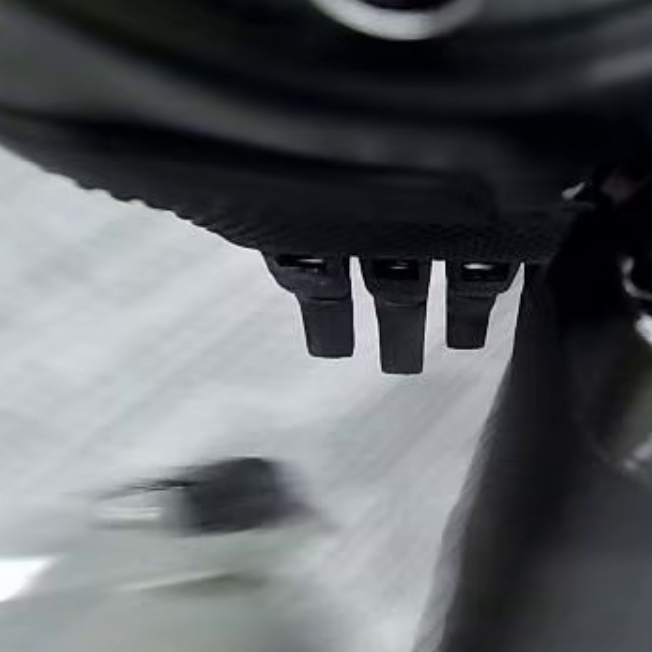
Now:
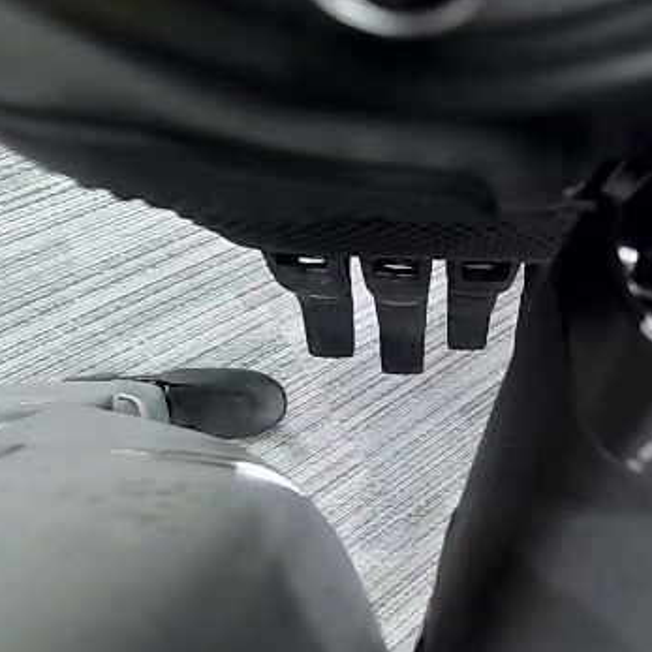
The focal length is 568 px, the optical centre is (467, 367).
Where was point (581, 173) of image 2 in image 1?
on the gripper
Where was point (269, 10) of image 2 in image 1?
on the gripper
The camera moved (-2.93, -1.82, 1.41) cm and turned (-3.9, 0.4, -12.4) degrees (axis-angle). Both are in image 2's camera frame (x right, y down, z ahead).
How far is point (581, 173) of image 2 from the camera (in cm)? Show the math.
Match in image 1: it moves with the camera, so can't triangulate
Estimated depth ≈ 6.0 cm
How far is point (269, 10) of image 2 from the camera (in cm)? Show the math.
Match in image 1: it moves with the camera, so can't triangulate
Estimated depth ≈ 4.4 cm
